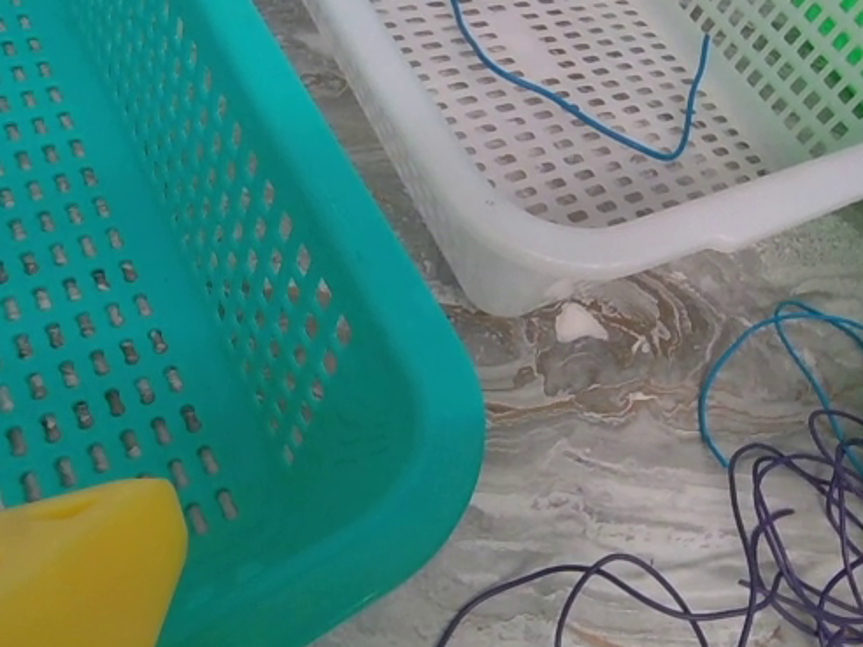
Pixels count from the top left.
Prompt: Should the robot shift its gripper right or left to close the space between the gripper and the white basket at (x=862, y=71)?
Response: Right.

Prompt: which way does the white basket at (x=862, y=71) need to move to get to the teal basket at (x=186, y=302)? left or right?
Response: Left.

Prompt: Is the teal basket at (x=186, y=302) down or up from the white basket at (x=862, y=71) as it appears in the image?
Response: Down.

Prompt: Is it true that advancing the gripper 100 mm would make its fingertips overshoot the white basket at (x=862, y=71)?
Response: No.

